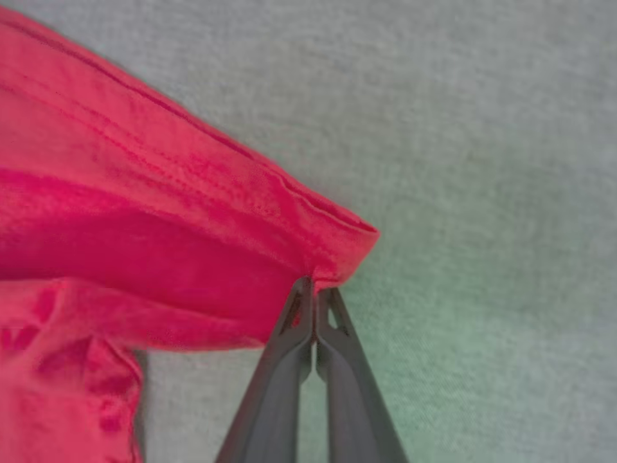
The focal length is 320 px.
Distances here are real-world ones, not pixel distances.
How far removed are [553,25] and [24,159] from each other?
0.676 ft

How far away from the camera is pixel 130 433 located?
0.429 ft

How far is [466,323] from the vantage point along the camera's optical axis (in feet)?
0.409

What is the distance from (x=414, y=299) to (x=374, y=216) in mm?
36

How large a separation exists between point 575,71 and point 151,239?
0.570ft

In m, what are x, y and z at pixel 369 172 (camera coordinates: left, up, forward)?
(-0.023, 0.022, 0.118)

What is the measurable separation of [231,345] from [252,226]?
4.7cm

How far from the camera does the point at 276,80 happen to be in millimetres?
116

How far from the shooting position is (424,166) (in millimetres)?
118

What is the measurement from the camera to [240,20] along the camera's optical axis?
0.377 feet

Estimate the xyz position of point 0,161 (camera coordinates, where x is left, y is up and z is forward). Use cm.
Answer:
(11.6, 2.7, 11.6)

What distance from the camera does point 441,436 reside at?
13.2 centimetres

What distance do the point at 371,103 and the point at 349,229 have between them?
4.7cm

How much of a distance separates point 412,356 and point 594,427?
9.2 cm

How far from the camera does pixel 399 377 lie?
12.8 centimetres

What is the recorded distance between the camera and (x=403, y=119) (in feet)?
0.383

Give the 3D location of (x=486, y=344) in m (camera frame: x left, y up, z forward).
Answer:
(-0.071, -0.045, 0.126)

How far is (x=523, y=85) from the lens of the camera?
11.7 cm
